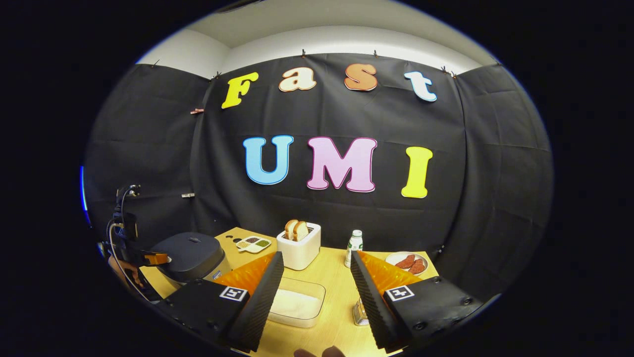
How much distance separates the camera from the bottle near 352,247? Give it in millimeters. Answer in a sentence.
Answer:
The z-distance from the camera to the bottle near 352,247 is 565 mm.
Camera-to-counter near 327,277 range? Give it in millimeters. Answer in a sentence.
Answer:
The counter near 327,277 lies at roughly 518 mm from the camera.
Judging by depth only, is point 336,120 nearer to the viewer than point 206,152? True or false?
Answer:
True
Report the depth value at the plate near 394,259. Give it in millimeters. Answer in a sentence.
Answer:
The plate near 394,259 is at a depth of 596 mm.
